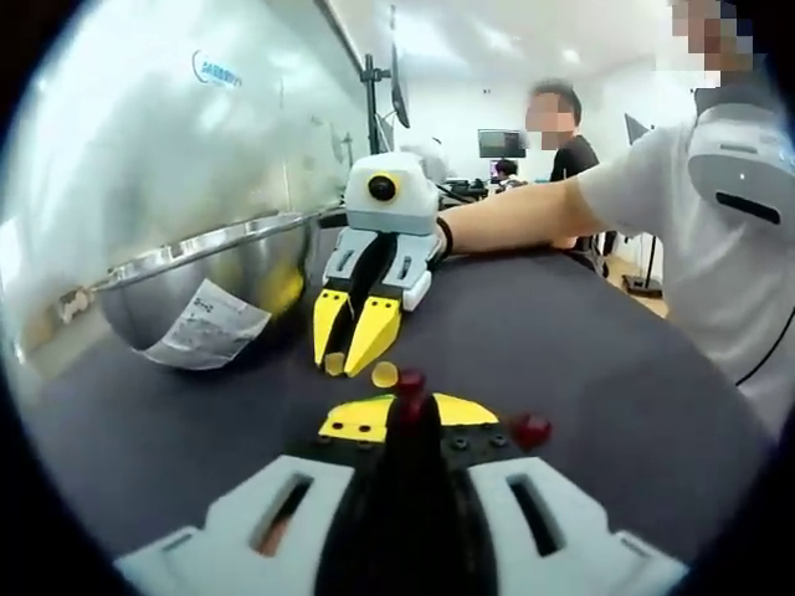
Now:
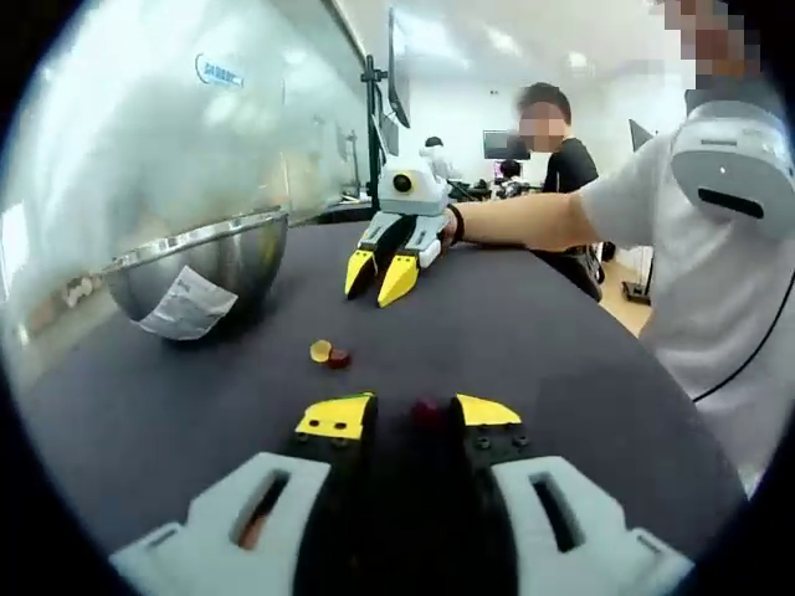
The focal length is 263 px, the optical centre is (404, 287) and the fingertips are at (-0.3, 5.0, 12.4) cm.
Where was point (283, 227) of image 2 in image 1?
[310, 230]
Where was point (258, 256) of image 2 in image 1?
[293, 263]
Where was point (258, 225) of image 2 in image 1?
[290, 227]
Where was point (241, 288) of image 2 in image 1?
[274, 305]
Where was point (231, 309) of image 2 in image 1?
[262, 331]
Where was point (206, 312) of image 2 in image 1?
[233, 336]
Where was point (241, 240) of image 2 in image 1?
[270, 245]
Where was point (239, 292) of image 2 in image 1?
[271, 309]
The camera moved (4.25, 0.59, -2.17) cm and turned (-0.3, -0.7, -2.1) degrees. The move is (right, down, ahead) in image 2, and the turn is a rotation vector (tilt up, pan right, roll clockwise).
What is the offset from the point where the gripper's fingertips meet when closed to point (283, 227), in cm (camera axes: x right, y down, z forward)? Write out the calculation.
Match in image 1: (310, 230)
Lens distortion: too large to triangulate
Estimated depth ≈ 20.6 cm
Right of the camera ≈ -10.4 cm
Down from the camera ≈ -5.2 cm
Offset = (right, down, depth) − fingertips = (-10.4, -5.2, 20.6) − (-0.3, 5.0, 12.4) = (-10.1, -10.2, 8.2) cm
Is that point where the fingertips would close? no
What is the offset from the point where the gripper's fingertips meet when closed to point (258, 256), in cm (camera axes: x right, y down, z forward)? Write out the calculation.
Match in image 1: (293, 263)
Lens distortion: too large to triangulate
Estimated depth ≈ 17.3 cm
Right of the camera ≈ -10.8 cm
Down from the camera ≈ -2.3 cm
Offset = (right, down, depth) − fingertips = (-10.8, -2.3, 17.3) − (-0.3, 5.0, 12.4) = (-10.5, -7.3, 4.9) cm
Is that point where the fingertips would close? no
